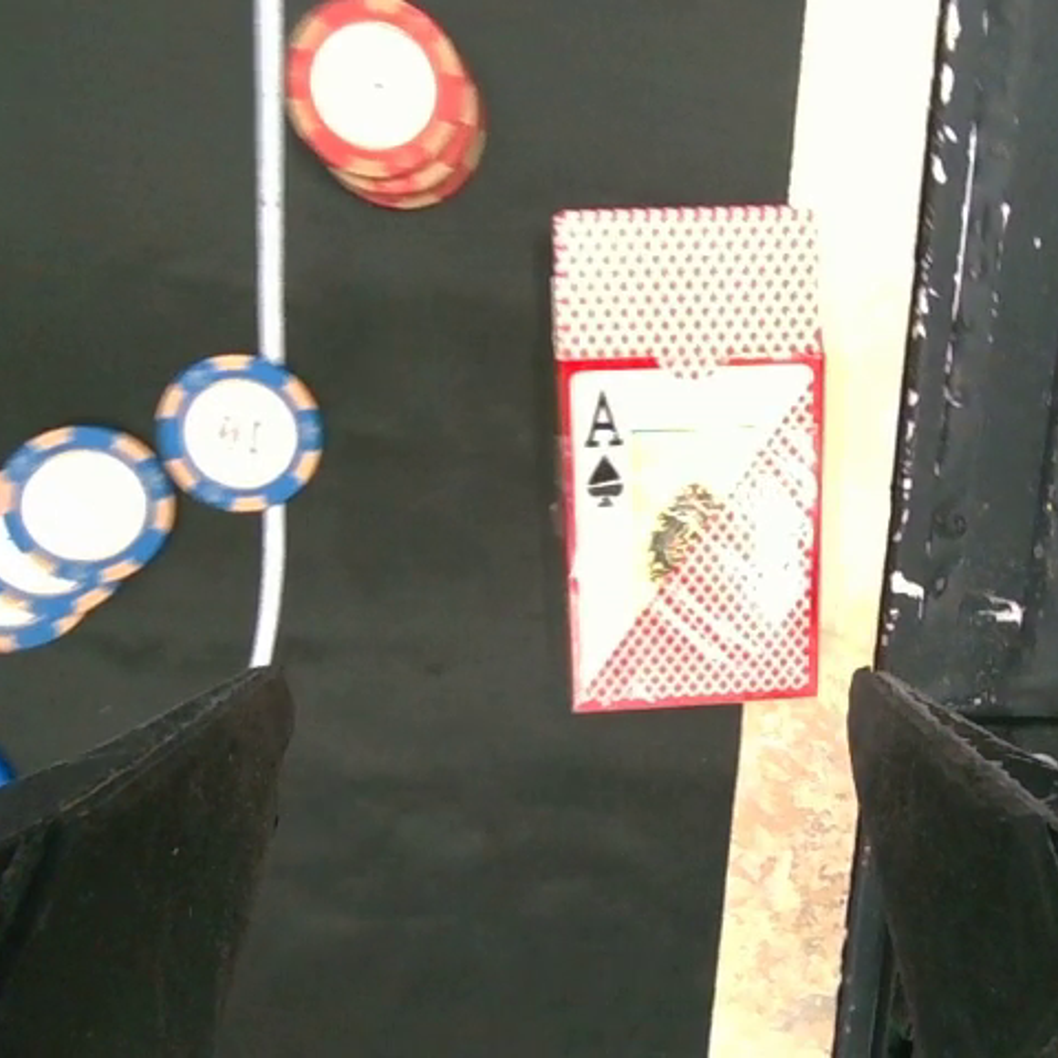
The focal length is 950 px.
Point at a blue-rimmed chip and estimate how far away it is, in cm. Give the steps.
Pixel: (239, 413)
Edge pixels: (157, 434), (322, 434)
Apparent size = 322 − 157 = 165 px
True size ≈ 4.1 cm
Distance = focal length × true size ÷ apparent size = 950 × 4.1 ÷ 165 = 23.6 cm
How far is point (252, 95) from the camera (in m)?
0.226
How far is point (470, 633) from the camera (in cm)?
25.9
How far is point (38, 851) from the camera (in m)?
0.082
